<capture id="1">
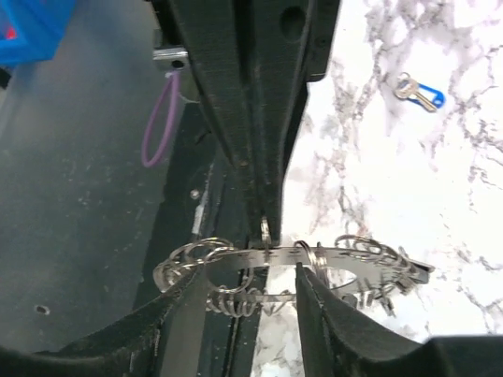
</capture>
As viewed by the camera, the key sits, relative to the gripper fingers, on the right.
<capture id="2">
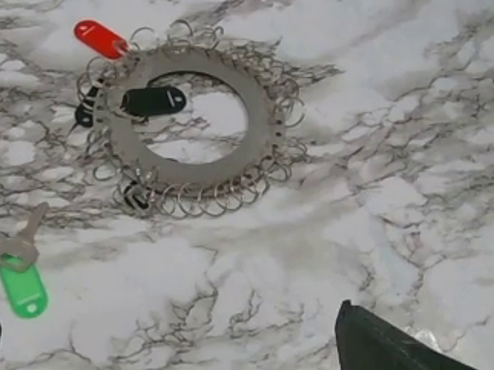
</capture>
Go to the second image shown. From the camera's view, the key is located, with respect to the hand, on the left.
